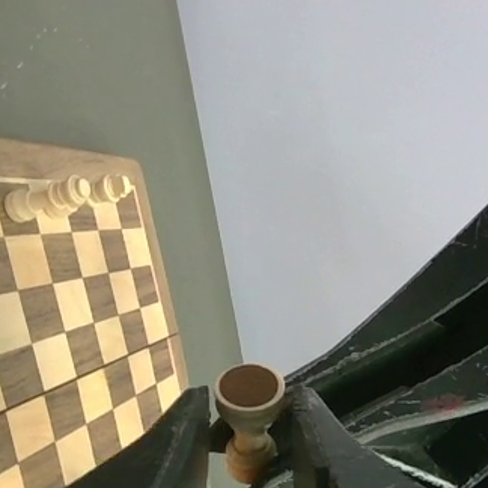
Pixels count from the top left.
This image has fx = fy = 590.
> In which direction and by how much should the end effector translate sideways to align with the board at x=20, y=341 (centimetres)? Round it.
Left 12 centimetres.
> what's the forward distance to the board from the fingertips along the tool axis
Report lengths in centimetres. Round it.
12 centimetres.
